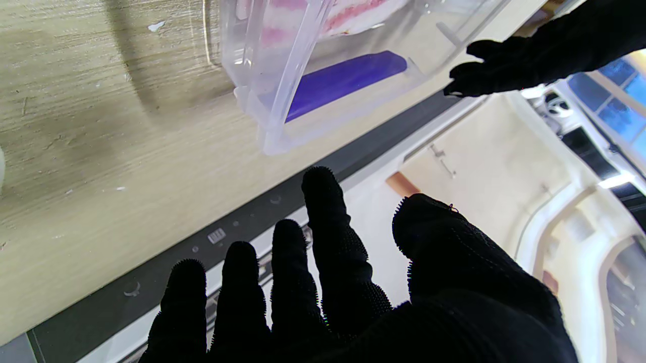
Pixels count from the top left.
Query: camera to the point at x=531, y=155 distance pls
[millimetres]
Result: 781 mm.
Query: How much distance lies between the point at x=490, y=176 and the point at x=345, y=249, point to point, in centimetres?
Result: 77.2 cm.
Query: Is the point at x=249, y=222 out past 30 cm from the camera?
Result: Yes.
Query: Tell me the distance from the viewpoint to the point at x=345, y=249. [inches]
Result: 4.3 in.
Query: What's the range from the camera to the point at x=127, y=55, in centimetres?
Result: 13.2 cm.
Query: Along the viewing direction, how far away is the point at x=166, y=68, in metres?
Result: 0.152 m.
